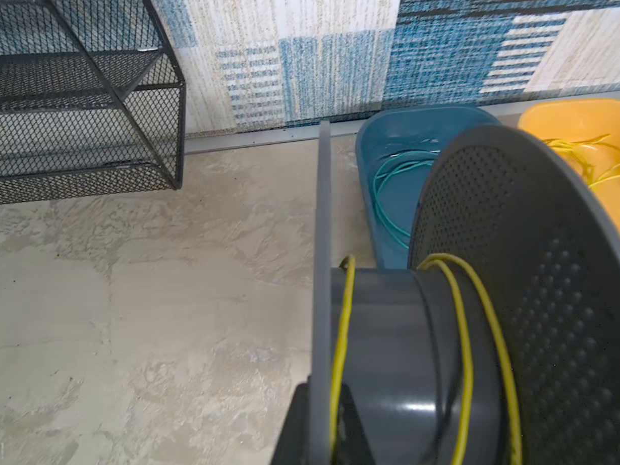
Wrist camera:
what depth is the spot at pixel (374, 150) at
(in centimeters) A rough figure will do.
38 cm
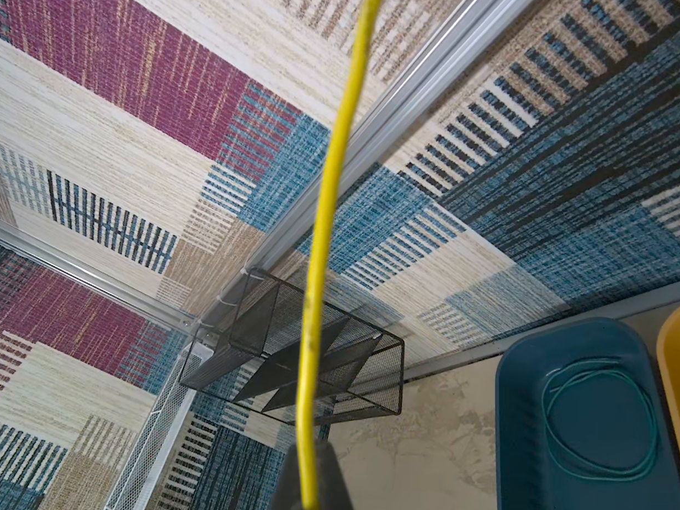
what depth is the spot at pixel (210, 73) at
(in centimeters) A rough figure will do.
38 cm
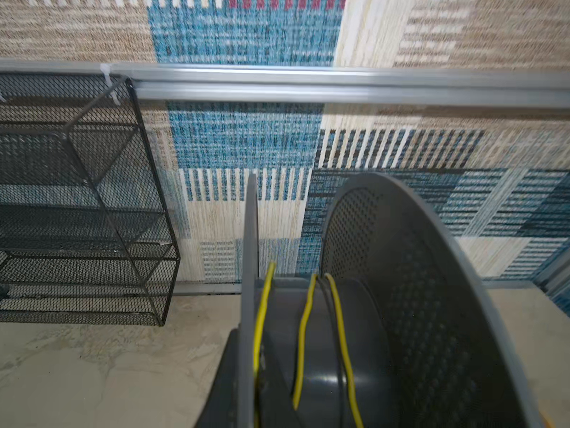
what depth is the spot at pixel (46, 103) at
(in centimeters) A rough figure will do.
23 cm
